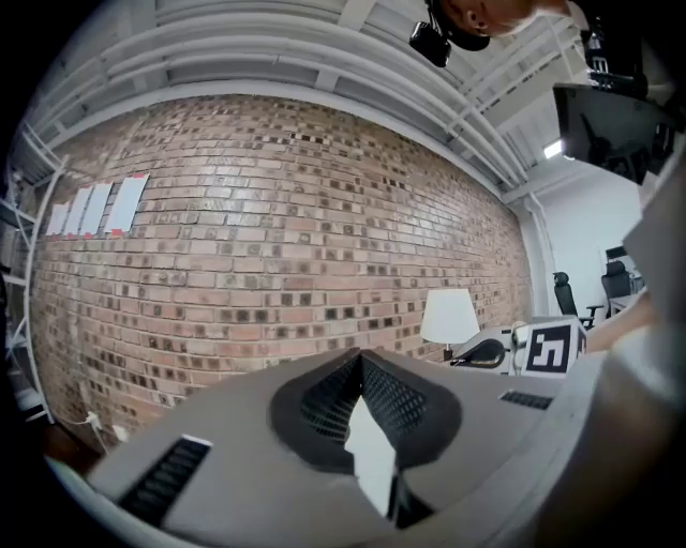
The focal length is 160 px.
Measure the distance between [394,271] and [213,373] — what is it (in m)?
0.860

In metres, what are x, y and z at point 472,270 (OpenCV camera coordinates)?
(0.897, 0.009, 1.026)

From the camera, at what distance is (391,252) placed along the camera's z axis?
0.769 meters

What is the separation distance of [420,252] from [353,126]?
91.7cm

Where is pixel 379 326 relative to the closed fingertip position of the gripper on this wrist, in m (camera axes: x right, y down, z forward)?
(0.121, 0.201, 0.567)

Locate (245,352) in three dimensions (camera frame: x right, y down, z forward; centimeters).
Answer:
(-36.8, 29.6, 47.3)

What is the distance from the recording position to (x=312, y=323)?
0.580 meters

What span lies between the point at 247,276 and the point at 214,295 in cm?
13.7

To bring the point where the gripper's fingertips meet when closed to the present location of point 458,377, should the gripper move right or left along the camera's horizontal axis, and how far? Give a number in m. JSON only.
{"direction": "right", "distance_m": 0.042}

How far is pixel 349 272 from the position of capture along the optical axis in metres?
0.671

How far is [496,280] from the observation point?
1183 millimetres

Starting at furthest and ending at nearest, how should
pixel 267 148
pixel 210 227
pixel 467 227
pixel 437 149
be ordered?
pixel 437 149 > pixel 467 227 > pixel 267 148 > pixel 210 227

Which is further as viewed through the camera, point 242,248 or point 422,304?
point 422,304

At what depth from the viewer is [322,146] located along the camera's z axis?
2.404ft

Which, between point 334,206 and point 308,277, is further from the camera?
point 334,206

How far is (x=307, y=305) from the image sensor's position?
22.99 inches

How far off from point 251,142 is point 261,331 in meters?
0.859

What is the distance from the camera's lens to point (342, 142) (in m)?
0.789

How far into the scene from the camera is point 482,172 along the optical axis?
5.326ft

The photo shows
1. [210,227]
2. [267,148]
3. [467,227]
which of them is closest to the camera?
[210,227]

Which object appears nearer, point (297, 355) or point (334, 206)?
point (297, 355)

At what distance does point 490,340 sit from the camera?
0.190 metres

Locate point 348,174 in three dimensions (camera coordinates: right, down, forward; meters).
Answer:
(-0.008, -0.485, 0.760)

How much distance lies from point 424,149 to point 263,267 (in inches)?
59.33

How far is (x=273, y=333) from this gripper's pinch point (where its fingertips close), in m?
0.530

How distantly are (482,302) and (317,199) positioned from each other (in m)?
1.340

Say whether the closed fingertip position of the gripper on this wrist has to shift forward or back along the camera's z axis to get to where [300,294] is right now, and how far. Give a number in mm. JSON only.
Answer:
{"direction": "forward", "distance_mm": 473}
